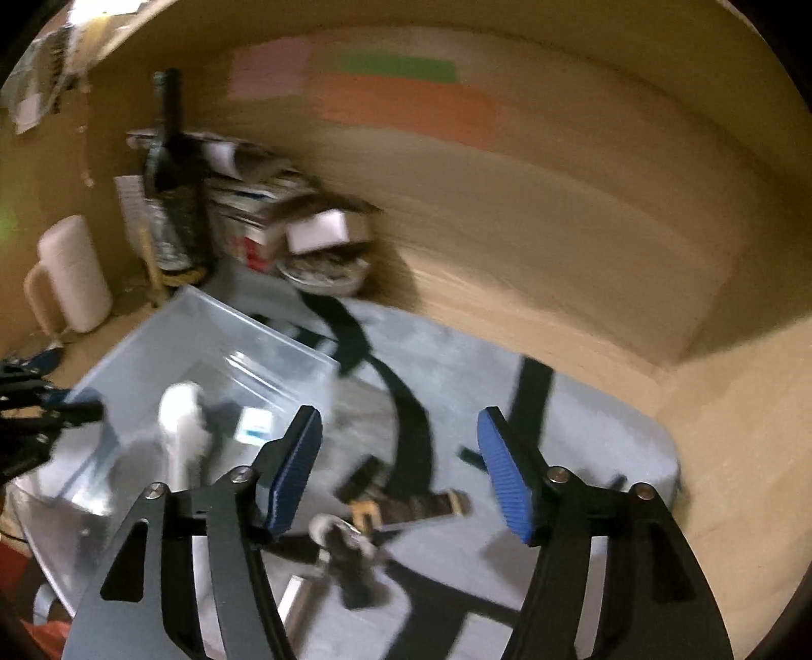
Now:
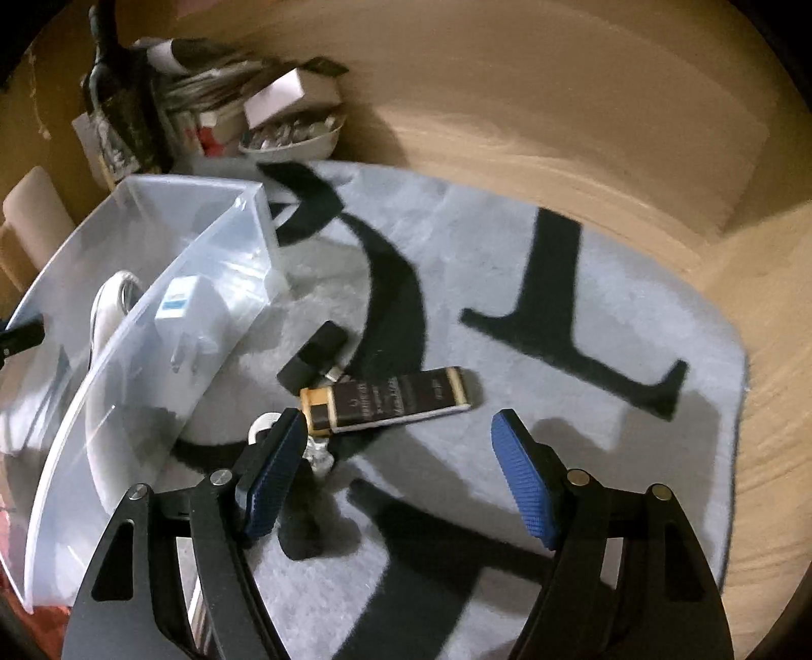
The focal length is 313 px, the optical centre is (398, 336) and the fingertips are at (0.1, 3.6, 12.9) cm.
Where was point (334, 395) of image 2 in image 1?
[375, 507]
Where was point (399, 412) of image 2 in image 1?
[418, 517]
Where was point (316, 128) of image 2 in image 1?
[351, 268]
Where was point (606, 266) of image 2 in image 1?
[570, 405]
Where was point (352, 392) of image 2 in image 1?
[387, 505]
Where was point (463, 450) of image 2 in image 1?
[460, 542]
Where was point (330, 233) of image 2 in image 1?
[363, 375]
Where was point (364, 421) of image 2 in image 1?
[395, 524]
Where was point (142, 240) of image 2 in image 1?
[200, 353]
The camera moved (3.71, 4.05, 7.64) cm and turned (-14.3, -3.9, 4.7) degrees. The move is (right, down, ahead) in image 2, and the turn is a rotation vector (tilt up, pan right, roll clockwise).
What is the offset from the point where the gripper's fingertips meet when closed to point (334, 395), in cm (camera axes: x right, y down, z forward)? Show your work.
Same point in image 1: (375, 507)
Lens distortion: significant, but it mostly cancels in the depth
Corrected for the turn = (375, 507) rotated by (14.3, 3.9, -4.7) degrees = (407, 416)
Shift in x = 407 - 334 = 73 px
Pixels from centre = 407 - 398 = 9 px
Depth = (focal length * move right - pixels from centre * move ahead) / shift = (313 * 3.71 - 9 * 7.64) / 73 = (1161.23 - 68.76) / 73 = 1092.47 / 73 = 15.0 cm
Right of the camera = (x - centre x) * depth / focal length = (334 - 398) * 15.0 / 313 = -3.1 cm
Down from the camera = (y - centre y) * depth / focal length = (395 - 336) * 15.0 / 313 = 2.8 cm
From the fingertips = (right, down, depth) - fingertips = (-3.1, 2.8, 15.0) - (0.1, 3.6, 12.9) = (-3.2, -0.8, 2.1) cm
Between the fingers? no
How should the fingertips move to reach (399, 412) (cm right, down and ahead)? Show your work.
Same point in image 1: (418, 517)
Lens distortion: too large to triangulate
Depth ~ 14.1 cm
Right of the camera = (x - centre x) * depth / focal length = (399 - 398) * 14.1 / 313 = 0.0 cm
Down from the camera = (y - centre y) * depth / focal length = (412 - 336) * 14.1 / 313 = 3.4 cm
From the fingertips = (right, down, depth) - fingertips = (0.0, 3.4, 14.1) - (0.1, 3.6, 12.9) = (-0.1, -0.2, 1.2) cm
Between the fingers? maybe
